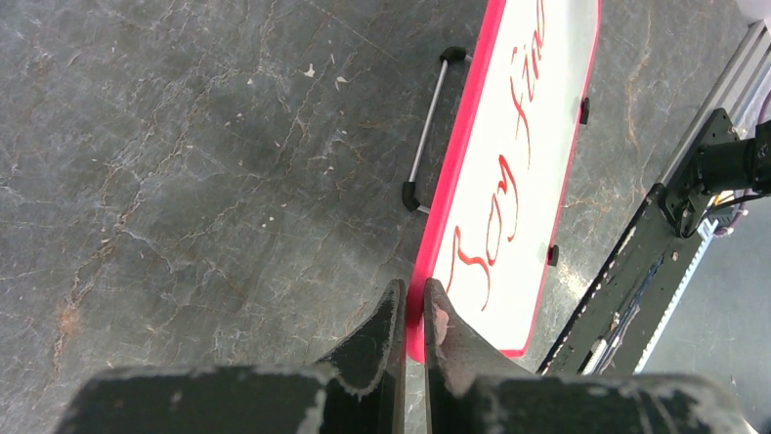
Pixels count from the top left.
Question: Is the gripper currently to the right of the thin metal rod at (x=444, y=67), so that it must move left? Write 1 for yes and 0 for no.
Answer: 0

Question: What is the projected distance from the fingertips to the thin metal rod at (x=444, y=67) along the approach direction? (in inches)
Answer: About 11.0in, forward only.

